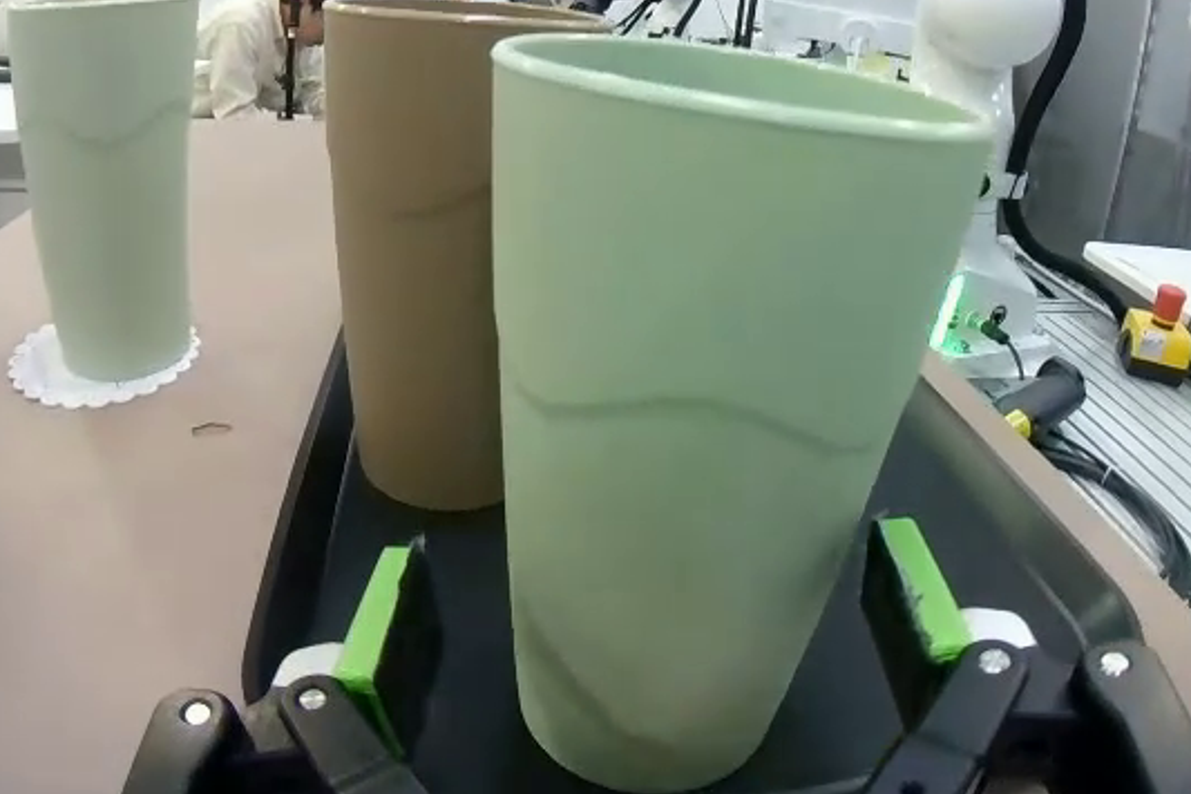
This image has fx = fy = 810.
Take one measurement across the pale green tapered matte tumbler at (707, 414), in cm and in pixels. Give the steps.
True size ≈ 6.4 cm
Edges: (503, 414), (899, 414)
Size in the image = 899 - 503 = 396 px
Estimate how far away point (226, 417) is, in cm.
28.6
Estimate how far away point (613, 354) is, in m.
0.11
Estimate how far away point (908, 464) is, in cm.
30.7
